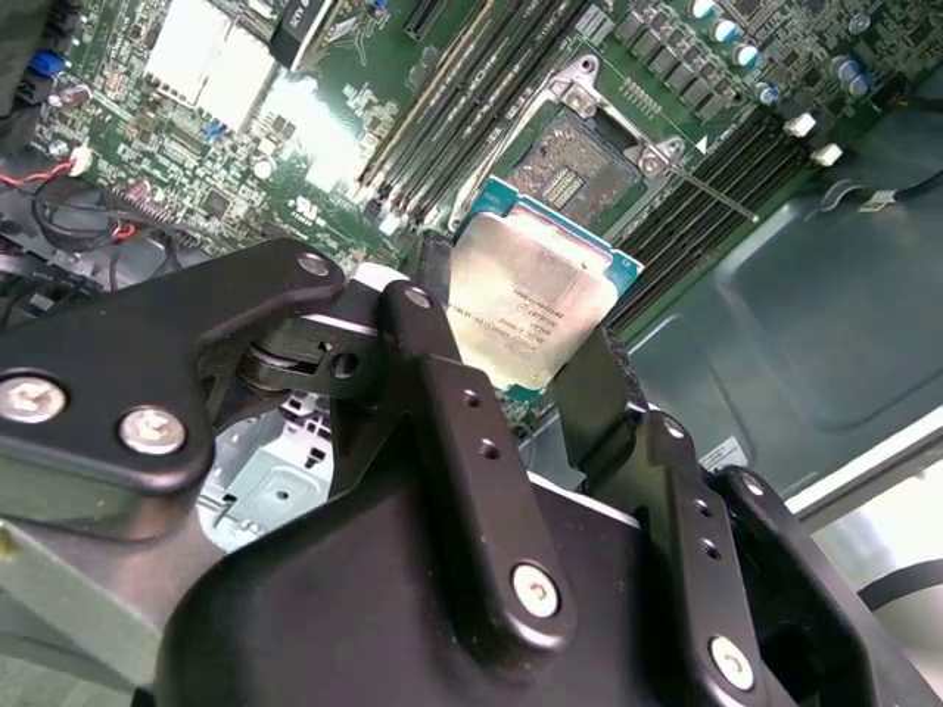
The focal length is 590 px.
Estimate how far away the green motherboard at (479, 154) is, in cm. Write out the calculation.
True size: about 34.5 cm
Opposite edges: (95, 154), (837, 154)
Apparent size = 837 - 95 = 742 px
Depth = focal length * true size / apparent size = 590 * 34.5 / 742 = 27.4 cm
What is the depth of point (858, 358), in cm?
21.0
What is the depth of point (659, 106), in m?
0.262
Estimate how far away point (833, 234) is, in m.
0.256
